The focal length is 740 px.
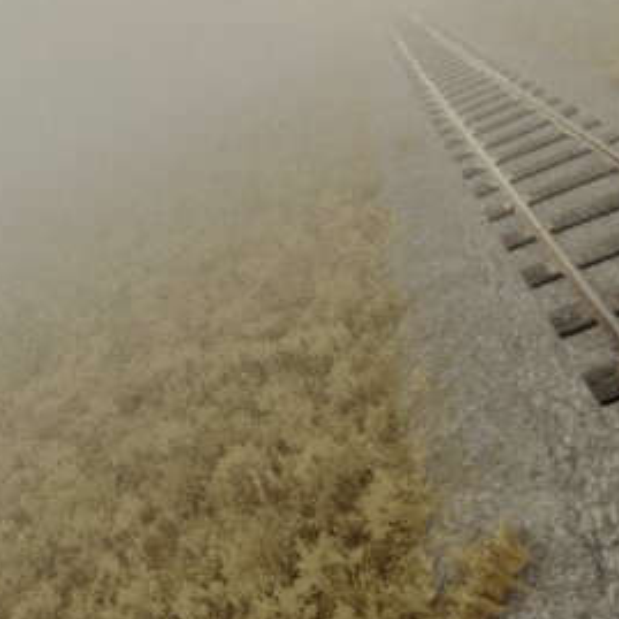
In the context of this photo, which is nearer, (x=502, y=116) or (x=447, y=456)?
(x=447, y=456)

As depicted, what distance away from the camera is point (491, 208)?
1110 centimetres

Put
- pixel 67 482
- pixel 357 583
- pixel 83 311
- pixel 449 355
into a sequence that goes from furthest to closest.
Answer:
1. pixel 83 311
2. pixel 67 482
3. pixel 449 355
4. pixel 357 583

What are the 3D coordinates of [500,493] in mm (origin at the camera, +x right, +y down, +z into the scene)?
(1569, 1451, 6285)

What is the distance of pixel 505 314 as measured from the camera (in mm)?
8507

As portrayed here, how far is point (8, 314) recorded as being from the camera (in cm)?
1970

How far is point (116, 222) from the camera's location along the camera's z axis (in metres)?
26.0

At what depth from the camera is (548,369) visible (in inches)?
283

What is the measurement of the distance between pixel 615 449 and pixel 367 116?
63.1 ft

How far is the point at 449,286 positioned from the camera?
992 cm

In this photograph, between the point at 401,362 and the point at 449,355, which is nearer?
the point at 449,355

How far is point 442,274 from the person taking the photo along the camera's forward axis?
10.3 m

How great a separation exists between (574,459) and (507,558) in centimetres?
108

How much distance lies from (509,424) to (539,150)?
23.5 ft

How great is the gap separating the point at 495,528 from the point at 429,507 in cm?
79

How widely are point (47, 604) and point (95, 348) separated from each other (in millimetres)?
6508

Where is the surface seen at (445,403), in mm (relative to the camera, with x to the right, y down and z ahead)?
(1402, 910, 7763)

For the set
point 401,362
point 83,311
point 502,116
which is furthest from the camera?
point 83,311

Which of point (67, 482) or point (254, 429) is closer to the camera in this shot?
point (254, 429)

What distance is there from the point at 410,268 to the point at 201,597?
5736 millimetres

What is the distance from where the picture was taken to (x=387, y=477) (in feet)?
22.2

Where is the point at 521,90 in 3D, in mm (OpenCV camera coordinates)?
(4725, -4921, 15806)

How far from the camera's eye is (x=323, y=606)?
691 cm
